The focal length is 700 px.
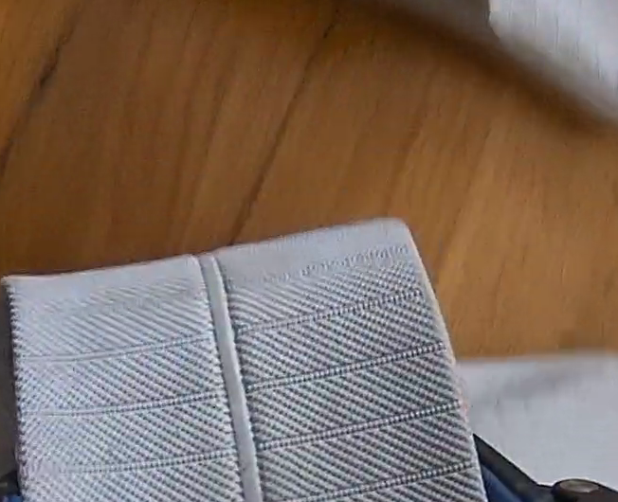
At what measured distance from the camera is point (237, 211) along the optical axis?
19.4 cm

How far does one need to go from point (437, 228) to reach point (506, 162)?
1.49 inches

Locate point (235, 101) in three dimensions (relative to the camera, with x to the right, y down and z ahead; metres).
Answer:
(-0.021, -0.043, 0.196)

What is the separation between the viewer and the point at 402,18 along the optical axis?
0.218 meters

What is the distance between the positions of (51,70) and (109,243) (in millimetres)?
51

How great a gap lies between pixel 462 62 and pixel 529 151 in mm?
39

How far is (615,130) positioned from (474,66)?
2.77 inches

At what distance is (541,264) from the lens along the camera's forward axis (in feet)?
0.760

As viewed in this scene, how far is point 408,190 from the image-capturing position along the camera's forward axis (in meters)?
0.214

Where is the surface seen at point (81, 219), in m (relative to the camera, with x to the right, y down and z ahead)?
(-0.061, -0.009, 0.180)

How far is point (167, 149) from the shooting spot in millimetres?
188

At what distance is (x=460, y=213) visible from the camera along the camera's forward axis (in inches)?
8.67

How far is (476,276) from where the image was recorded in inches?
8.67

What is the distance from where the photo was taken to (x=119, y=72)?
0.608ft

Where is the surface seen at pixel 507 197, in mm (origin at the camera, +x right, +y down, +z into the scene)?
(67, -18, 228)

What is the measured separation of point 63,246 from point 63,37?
59mm

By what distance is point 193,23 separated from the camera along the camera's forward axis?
0.193 metres

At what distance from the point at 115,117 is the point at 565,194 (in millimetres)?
156
